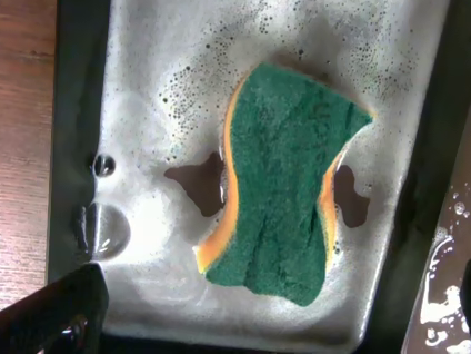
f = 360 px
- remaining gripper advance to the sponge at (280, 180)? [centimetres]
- About 8 cm, forward only.
